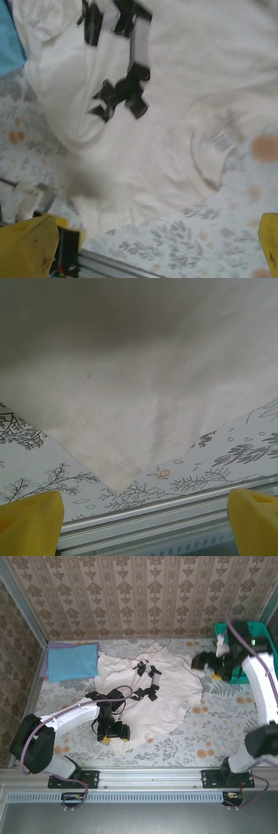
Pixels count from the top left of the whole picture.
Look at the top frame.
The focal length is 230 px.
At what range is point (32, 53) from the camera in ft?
1.704

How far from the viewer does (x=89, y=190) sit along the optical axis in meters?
0.499

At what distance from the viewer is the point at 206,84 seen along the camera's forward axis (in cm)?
32.0

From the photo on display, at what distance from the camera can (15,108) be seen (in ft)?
1.959

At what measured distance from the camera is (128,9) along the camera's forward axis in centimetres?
36.1

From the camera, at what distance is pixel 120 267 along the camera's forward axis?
0.489 meters

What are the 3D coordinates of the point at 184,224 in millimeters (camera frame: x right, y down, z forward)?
(78, 147, 383)

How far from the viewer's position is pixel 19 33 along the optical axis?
1.670 feet

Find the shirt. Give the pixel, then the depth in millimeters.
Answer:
(200, 116), 333 millimeters

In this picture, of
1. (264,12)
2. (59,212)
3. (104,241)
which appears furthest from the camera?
(59,212)

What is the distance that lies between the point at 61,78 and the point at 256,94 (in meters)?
0.379

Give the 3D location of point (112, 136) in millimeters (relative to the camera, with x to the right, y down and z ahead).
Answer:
(-49, -5, 435)

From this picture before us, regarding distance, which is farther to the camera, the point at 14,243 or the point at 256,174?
the point at 256,174

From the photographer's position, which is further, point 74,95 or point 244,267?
point 74,95

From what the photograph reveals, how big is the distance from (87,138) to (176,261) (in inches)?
11.53

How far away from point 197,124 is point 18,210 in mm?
341

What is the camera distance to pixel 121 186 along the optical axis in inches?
17.53

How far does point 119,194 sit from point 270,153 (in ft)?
0.932
